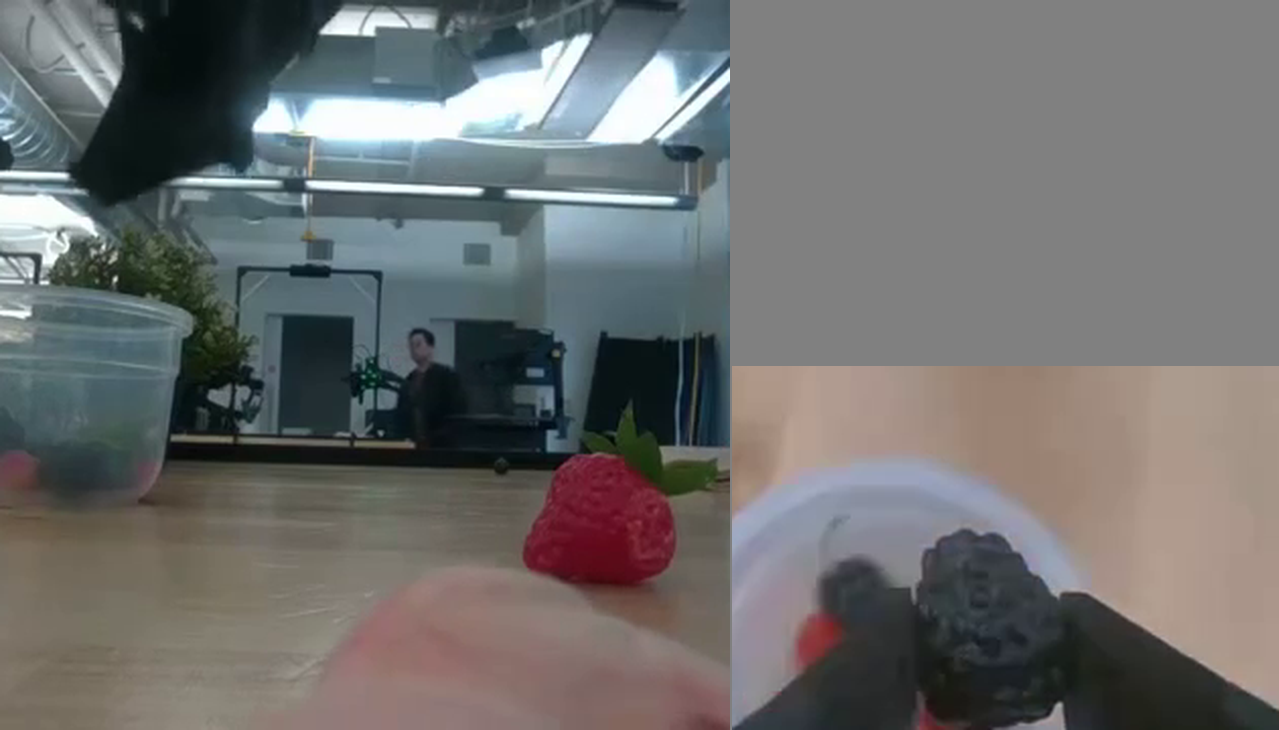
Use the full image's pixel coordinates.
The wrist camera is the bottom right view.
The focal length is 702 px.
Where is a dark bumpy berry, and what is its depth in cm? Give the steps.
Location: (989, 634)
Endpoints: (987, 533), (996, 729)
Apparent size = √((996 − 987)² + (729 − 533)²) = 196 px
Actual size ≈ 2.8 cm
Distance = focal length × actual size / apparent size = 702 × 2.8 / 196 = 10.0 cm
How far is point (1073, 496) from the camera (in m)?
0.267
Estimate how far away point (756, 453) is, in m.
0.268
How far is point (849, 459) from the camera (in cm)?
26.9
